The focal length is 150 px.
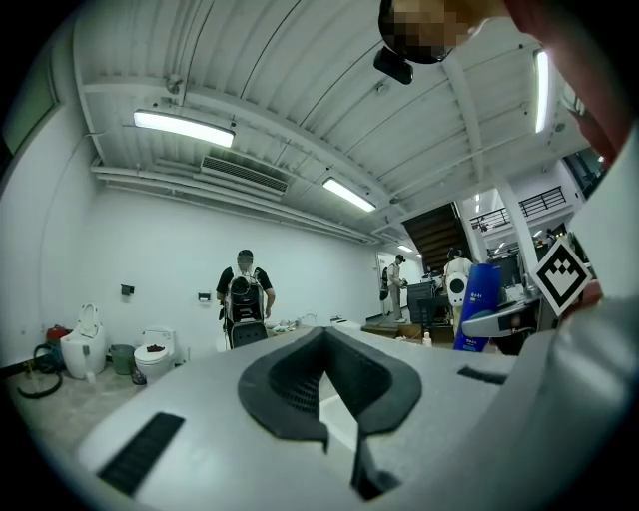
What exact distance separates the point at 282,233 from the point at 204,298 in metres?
1.793

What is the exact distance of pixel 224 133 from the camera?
44.65 inches

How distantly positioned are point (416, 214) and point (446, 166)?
1.453 meters

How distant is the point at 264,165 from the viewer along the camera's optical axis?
6.484ft

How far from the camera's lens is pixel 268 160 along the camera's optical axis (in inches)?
74.57

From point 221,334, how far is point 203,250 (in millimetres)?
1322

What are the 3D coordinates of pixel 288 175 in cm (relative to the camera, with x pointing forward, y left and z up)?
(223.1, 52.3, 125.0)

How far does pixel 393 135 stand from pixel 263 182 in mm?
1938

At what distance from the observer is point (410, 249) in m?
5.250

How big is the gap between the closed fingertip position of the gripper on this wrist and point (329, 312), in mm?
3294

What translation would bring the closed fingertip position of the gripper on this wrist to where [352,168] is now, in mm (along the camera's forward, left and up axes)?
(1827, -446, 1251)

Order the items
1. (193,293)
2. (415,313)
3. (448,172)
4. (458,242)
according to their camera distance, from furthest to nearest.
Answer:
(458,242) → (415,313) → (448,172) → (193,293)

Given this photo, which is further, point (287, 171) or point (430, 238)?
point (430, 238)

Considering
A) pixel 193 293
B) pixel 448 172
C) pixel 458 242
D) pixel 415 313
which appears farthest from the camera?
pixel 458 242

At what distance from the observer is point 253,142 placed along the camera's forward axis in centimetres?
157.8

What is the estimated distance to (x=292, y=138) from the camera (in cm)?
144.0

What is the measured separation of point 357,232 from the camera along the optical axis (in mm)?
3665

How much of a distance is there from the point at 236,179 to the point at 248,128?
0.730 m

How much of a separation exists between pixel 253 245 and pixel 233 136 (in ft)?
5.668

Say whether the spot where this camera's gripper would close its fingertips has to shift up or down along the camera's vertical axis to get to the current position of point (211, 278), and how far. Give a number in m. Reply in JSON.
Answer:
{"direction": "down", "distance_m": 0.341}

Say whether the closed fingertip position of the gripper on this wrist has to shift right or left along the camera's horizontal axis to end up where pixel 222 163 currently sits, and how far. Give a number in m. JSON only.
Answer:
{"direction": "left", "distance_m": 1.336}

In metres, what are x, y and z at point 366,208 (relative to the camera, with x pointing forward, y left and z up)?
(2.630, -0.844, 0.823)

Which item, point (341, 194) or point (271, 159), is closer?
point (271, 159)

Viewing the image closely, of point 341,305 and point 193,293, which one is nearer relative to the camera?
point 193,293

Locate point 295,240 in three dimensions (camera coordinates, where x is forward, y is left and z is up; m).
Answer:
(3.077, 0.530, 0.269)

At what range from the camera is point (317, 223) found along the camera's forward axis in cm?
306.5

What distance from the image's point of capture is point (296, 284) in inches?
111.42
